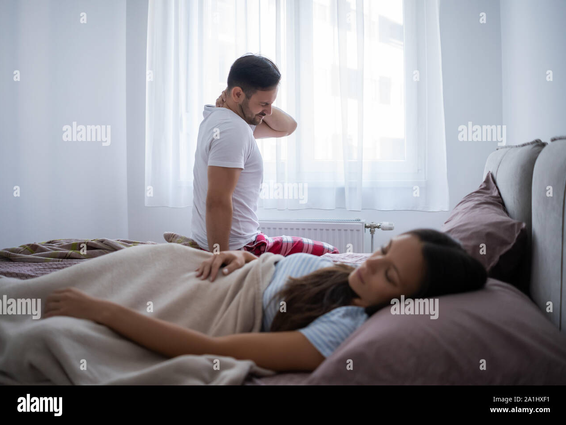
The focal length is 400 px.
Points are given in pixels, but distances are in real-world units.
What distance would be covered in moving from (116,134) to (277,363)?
2636 mm

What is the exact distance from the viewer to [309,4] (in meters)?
2.54

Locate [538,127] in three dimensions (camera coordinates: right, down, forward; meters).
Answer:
(1.09, -0.36, 1.69)

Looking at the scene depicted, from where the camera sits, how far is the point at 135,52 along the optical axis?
2.99 meters

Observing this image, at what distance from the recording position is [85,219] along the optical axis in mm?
2705

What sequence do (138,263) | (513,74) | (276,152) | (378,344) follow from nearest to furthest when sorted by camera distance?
(378,344) → (138,263) → (513,74) → (276,152)

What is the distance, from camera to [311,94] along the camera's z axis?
2.55 metres

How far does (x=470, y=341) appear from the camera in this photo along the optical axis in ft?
2.19

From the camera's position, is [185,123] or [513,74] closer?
[513,74]

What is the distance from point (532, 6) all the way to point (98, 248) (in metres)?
2.14

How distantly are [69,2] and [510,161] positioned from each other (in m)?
2.76

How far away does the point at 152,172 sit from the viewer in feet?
9.23

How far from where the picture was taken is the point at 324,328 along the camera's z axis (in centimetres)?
76

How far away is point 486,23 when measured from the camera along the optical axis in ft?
7.82

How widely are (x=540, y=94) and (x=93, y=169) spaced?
8.60ft

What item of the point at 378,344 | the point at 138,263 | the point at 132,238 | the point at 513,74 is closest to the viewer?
the point at 378,344

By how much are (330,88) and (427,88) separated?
0.59m

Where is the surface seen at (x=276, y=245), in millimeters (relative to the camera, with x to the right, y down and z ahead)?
(-30, 151, 1809)

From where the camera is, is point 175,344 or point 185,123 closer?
point 175,344

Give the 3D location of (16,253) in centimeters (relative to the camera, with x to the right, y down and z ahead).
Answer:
(-100, 15, 149)

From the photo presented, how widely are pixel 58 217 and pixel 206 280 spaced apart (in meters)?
2.00

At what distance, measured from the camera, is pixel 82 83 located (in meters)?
2.66

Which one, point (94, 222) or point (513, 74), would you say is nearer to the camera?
point (513, 74)
